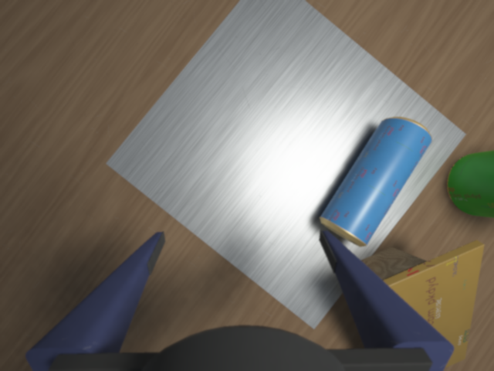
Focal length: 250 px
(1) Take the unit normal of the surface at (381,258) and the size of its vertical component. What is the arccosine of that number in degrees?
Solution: 90
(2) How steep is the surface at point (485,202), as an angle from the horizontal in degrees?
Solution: 90
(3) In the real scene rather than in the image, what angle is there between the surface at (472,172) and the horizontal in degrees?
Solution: 90
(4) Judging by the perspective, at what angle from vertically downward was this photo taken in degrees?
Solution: 2
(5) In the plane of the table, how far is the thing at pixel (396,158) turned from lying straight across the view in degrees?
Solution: 57
